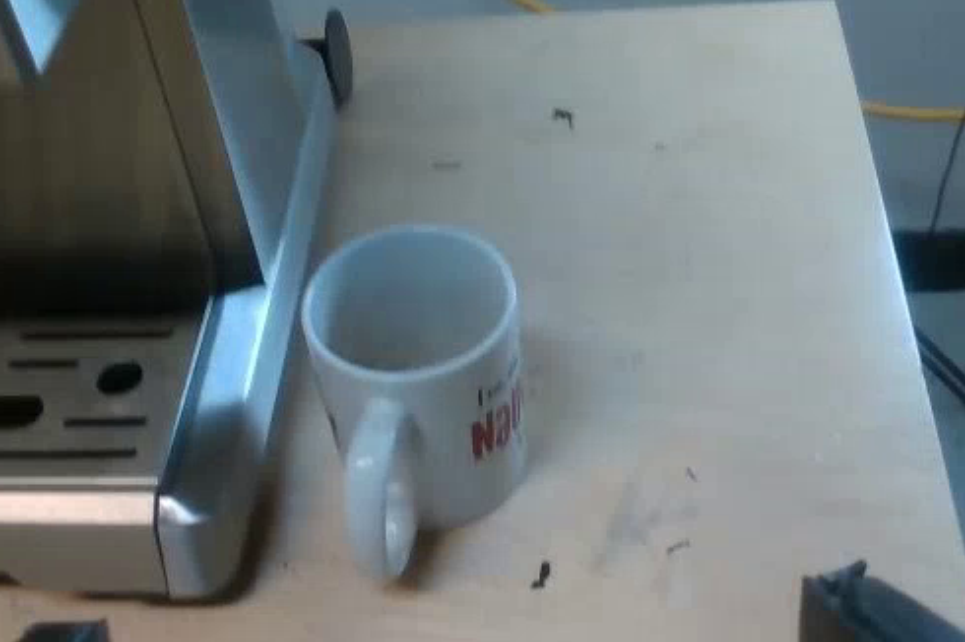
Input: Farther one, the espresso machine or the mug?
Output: the espresso machine
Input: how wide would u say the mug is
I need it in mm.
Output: around 78 millimetres
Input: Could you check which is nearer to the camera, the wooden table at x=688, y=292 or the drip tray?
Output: the drip tray
